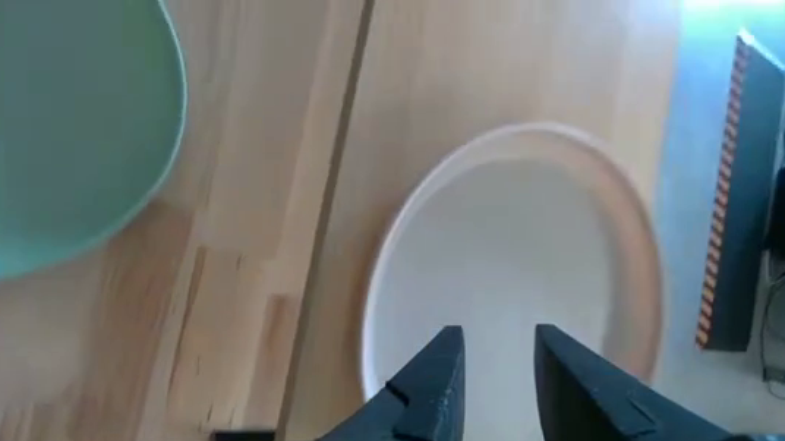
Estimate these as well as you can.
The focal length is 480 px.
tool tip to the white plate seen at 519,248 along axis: 13.3 centimeters
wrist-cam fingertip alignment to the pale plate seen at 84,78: left by 20.7 centimeters; up by 6.0 centimeters
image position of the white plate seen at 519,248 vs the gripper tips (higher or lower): higher
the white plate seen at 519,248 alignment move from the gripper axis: right by 2.0 centimeters; down by 2.1 centimeters
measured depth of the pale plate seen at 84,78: 24.6 centimeters
